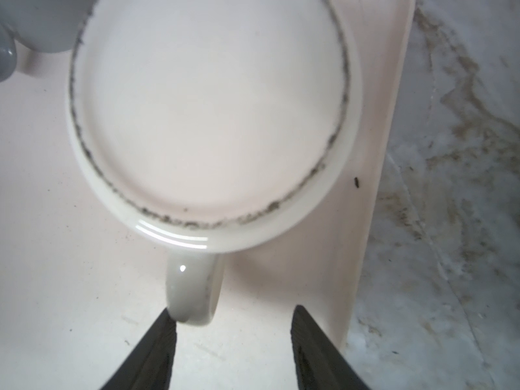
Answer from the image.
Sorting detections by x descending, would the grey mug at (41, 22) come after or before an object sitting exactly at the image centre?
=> after
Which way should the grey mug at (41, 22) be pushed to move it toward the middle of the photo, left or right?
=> right
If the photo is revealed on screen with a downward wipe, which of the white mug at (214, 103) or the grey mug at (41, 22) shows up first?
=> the grey mug
